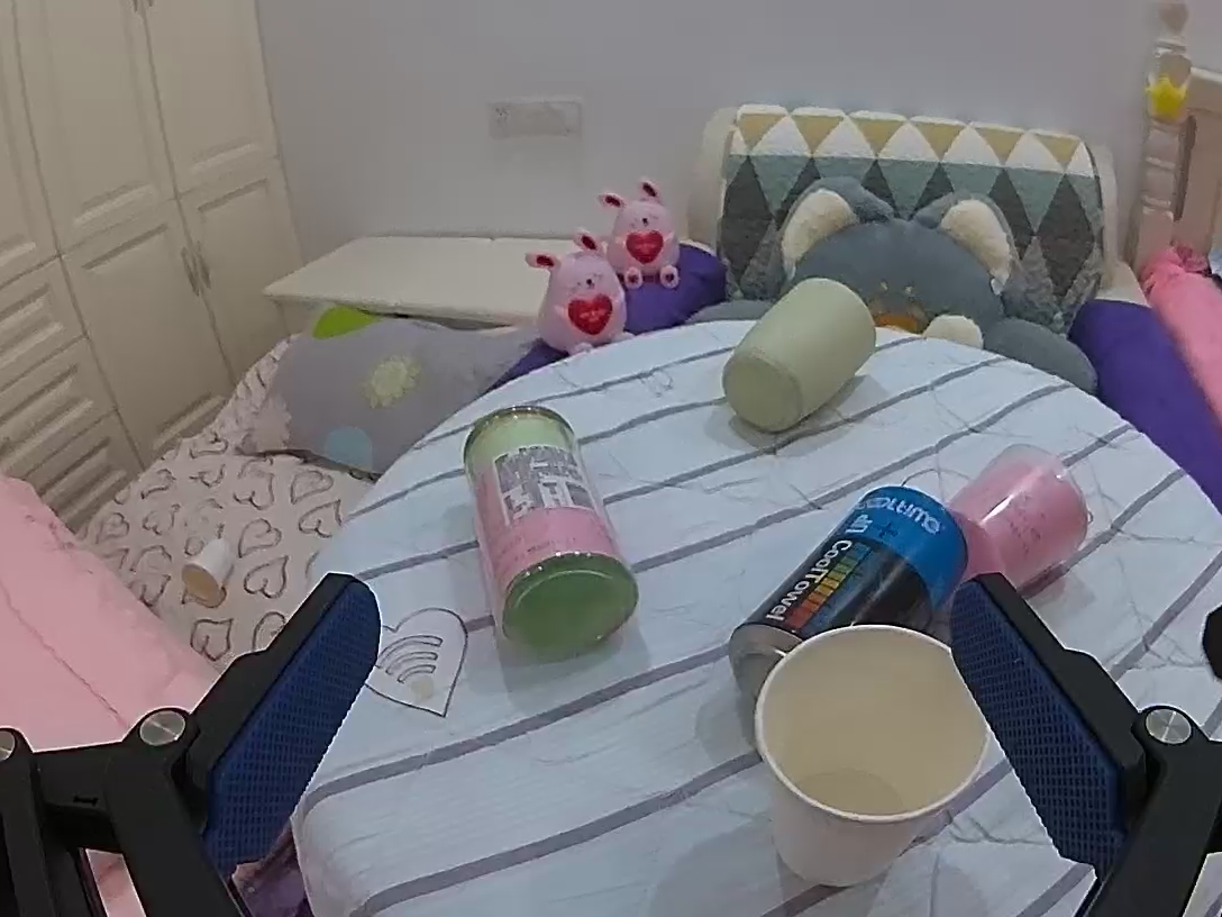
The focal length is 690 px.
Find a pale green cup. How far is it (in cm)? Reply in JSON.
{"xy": [796, 369], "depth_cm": 42.8}
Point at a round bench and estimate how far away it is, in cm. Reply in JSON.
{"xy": [586, 855], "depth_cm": 21.3}
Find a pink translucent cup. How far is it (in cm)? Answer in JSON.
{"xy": [1021, 513], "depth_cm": 28.9}
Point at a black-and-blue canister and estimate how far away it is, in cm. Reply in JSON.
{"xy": [850, 577], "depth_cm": 26.0}
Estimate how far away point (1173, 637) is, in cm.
25.8
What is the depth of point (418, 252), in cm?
159.2
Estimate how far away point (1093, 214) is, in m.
0.93
